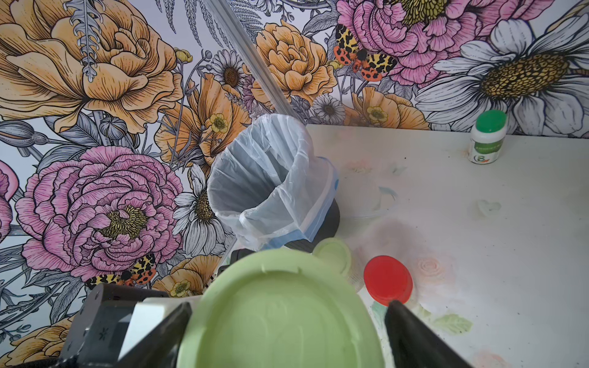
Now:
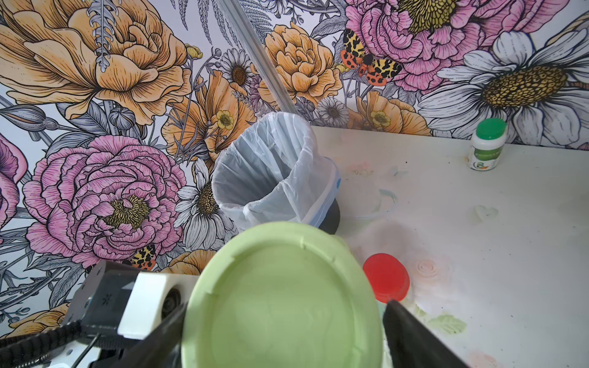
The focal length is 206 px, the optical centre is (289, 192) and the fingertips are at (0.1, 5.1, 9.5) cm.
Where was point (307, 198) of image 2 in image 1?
[304, 202]
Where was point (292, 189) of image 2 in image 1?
[289, 195]
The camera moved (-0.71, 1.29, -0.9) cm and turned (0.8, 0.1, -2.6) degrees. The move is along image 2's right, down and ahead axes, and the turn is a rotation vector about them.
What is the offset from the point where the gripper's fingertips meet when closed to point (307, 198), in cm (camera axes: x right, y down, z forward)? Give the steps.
Same point in image 1: (304, 202)
Lens distortion: small
Corrected for the turn = (304, 202) rotated by (-0.8, -0.1, 2.6) degrees = (303, 206)
Parallax in y = 206 − 198 = 8 px, too small to triangulate
Depth ≈ 35.2 cm
Right of the camera = (x − centre x) × depth ÷ focal length = (307 − 289) × 35.2 ÷ 206 = 3.1 cm
Down from the camera = (y − centre y) × depth ÷ focal length = (198 − 192) × 35.2 ÷ 206 = 1.0 cm
From the fingertips = (right, down, depth) − fingertips = (3.1, 1.0, 35.2) − (0.1, 5.1, 9.5) = (3.0, -4.1, 25.7) cm
Would the fingertips close on that exact spot? no
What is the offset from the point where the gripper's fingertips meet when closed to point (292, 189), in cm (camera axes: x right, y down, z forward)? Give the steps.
Same point in image 1: (289, 195)
Lens distortion: small
Corrected for the turn = (289, 195) rotated by (-0.8, -0.1, 2.6) degrees = (288, 198)
Parallax in y = 198 − 189 = 9 px, too small to triangulate
Depth ≈ 33.4 cm
Right of the camera = (x − centre x) × depth ÷ focal length = (292 − 289) × 33.4 ÷ 206 = 0.5 cm
Down from the camera = (y − centre y) × depth ÷ focal length = (189 − 192) × 33.4 ÷ 206 = -0.5 cm
From the fingertips = (right, down, depth) − fingertips = (0.5, -0.5, 33.4) − (0.1, 5.1, 9.5) = (0.4, -5.6, 23.9) cm
Would the fingertips close on that exact spot? no
